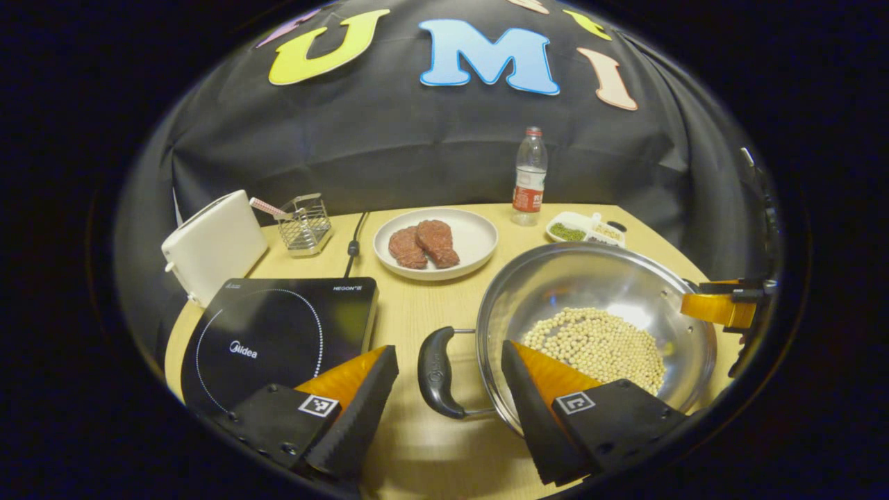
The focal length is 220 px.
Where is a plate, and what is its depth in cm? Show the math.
Pixel: (474, 231)
Edges: (374, 244), (496, 244)
Size in the image = 496 − 374 = 122 px
True size ≈ 21.4 cm
Depth = focal length × true size ÷ size in the image = 220 × 21.4 ÷ 122 = 38.6 cm
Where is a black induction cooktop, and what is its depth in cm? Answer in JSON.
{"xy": [282, 328], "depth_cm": 17.9}
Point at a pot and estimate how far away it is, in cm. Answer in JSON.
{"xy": [566, 275], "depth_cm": 24.4}
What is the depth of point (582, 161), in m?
0.466
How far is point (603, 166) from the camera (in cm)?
46.9
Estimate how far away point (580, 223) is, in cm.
42.3
